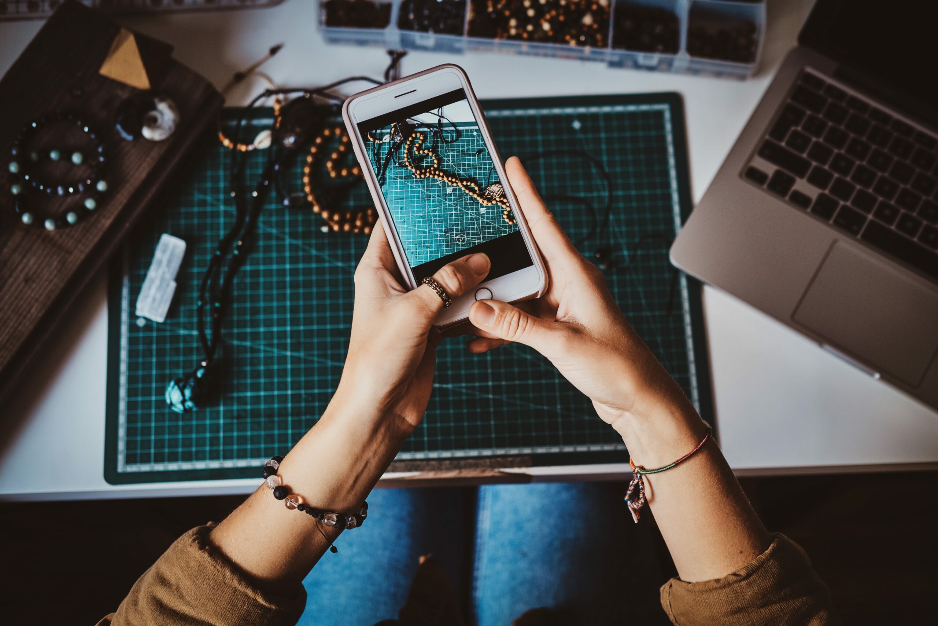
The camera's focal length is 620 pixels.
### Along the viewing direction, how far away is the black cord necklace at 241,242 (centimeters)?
44.4cm

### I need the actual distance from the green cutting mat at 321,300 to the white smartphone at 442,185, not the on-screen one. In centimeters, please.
13.2cm

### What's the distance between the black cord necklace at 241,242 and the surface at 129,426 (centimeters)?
14.8cm

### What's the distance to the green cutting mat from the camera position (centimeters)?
44.6cm

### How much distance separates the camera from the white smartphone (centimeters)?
37.9cm

